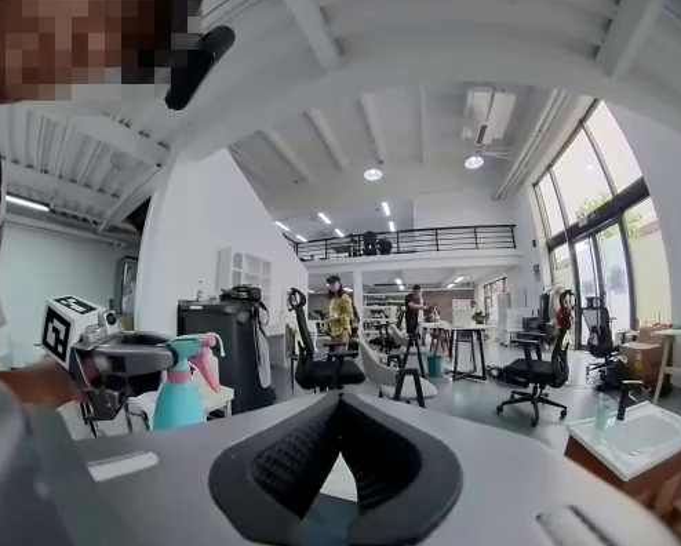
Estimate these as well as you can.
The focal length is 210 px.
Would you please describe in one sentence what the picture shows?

A wide-angle view shows a gripper by a spray bottle in a bright, high-ceilinged workspace, with office chairs, a small sink and people in the background.

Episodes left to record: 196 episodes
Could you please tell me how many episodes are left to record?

196 episodes

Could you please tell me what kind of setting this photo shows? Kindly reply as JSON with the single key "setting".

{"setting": "a large, open indoor workspace with high ceilings and a mezzanine"}

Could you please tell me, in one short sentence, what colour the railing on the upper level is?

The railing is black.

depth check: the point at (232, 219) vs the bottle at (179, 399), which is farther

The point at (232, 219).

